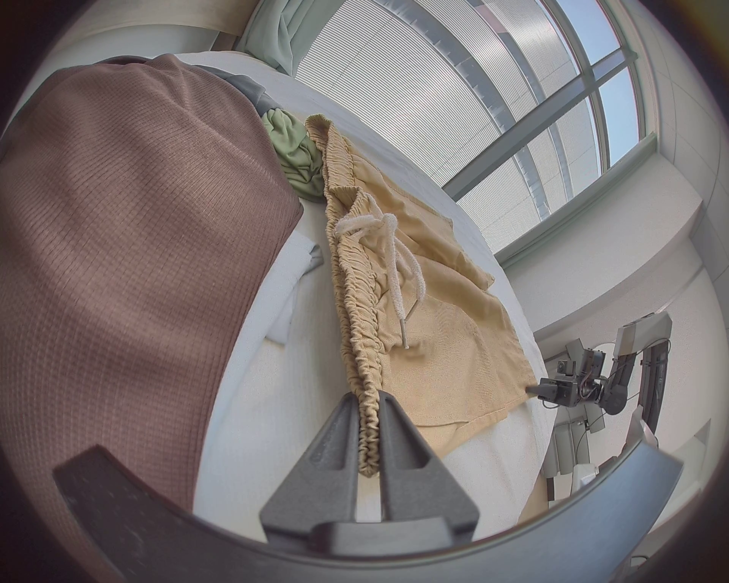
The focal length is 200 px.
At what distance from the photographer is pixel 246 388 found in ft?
0.266

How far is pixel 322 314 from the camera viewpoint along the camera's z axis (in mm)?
135

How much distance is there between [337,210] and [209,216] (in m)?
0.089

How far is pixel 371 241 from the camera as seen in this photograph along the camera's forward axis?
0.453 feet

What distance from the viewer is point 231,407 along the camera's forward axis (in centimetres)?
7.2

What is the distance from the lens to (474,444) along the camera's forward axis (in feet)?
0.532

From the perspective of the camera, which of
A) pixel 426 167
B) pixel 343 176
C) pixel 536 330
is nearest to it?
pixel 343 176

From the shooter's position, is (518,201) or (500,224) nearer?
(518,201)

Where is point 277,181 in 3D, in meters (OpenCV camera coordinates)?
(-0.072, -0.091, 0.141)

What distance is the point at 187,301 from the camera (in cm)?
5.9

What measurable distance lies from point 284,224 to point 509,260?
2.271 meters

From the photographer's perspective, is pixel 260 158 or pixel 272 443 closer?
pixel 272 443

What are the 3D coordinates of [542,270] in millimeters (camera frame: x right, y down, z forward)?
(1770, -208, 1533)

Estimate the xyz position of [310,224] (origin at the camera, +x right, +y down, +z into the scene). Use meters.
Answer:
(-0.049, -0.061, 0.170)

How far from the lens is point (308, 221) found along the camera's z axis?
171mm

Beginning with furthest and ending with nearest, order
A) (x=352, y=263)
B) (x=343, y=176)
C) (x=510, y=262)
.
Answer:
(x=510, y=262) > (x=343, y=176) > (x=352, y=263)

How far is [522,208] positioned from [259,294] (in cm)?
208.1

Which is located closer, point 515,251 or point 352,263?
point 352,263

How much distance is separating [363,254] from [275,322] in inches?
2.76

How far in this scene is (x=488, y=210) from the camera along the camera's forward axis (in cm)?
141.8

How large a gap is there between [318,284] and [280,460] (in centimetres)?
11.3

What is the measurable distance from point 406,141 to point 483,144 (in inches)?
23.32

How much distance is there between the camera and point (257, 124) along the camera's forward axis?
0.131m
